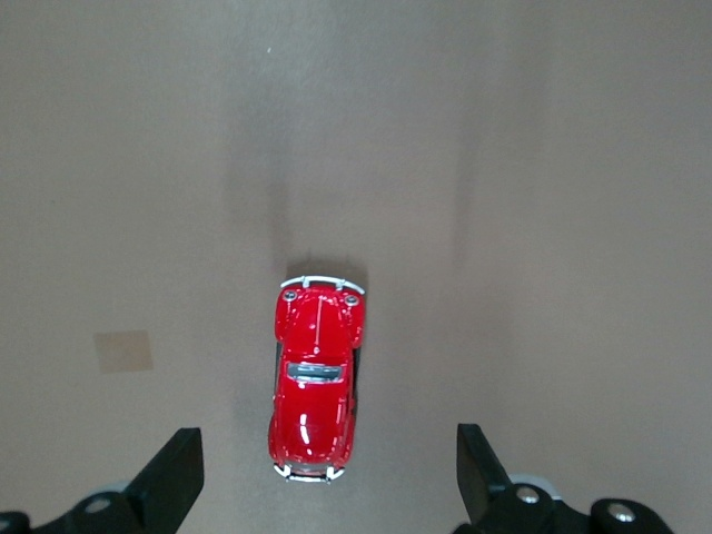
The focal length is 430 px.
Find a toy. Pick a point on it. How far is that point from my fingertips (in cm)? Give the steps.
Where the fingertips would meet: pixel (332, 434), depth ≈ 16.4 cm
Toy: pixel (317, 378), depth ≈ 20.9 cm
Ahead = object depth - fingertip depth = 20.9 - 16.4 = 4.5 cm
Right of the fingertips ≈ -1.0 cm
Down from the fingertips ≈ -1.0 cm
Straight-line distance = √(ahead² + right² + down²) = √(4.5² + (-1.0)² + (-1.0)²) = 4.7 cm
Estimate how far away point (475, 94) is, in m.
0.217
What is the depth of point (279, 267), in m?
0.229
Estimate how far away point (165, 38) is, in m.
0.207
